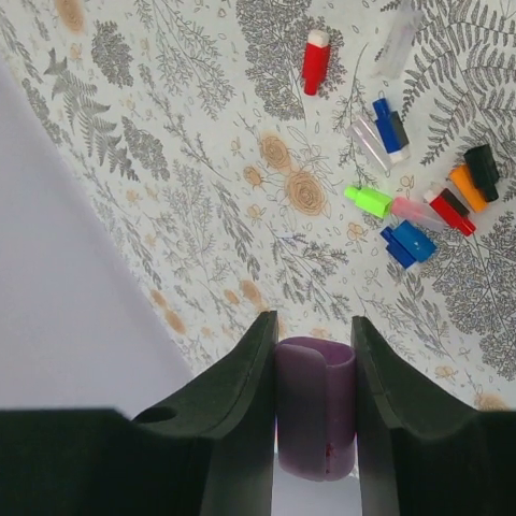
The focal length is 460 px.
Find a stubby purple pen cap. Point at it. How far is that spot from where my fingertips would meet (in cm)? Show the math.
Where the fingertips would meet: pixel (318, 321), depth ≈ 14.9 cm
Stubby purple pen cap: pixel (315, 403), depth ≈ 11.5 cm
Ahead = object depth - fingertip depth = 11.5 - 14.9 = -3.4 cm
Right of the fingertips ≈ 0.0 cm
Down from the fingertips ≈ 1.6 cm
Distance = √(ahead² + right² + down²) = √((-3.4)² + 0.0² + 1.6²) = 3.8 cm
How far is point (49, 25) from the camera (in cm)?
45.3
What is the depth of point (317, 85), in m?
0.313
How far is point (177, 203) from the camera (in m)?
0.489
